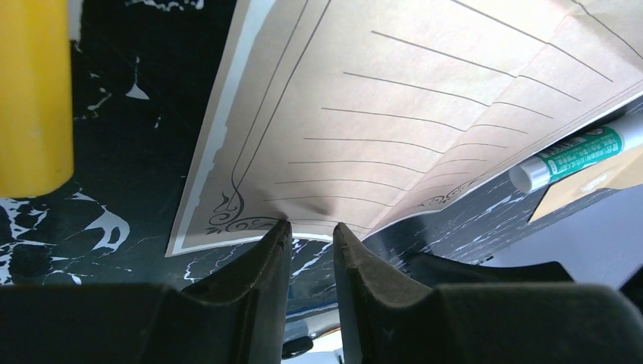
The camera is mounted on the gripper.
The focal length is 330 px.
Where along the depth axis is the glue stick at 592,145, counting from the camera?
Options: 113 millimeters | 186 millimeters
186 millimeters
Test item: indicate whether the glue stick at 592,145 is located left or right of the gripper.
Options: left | right
right
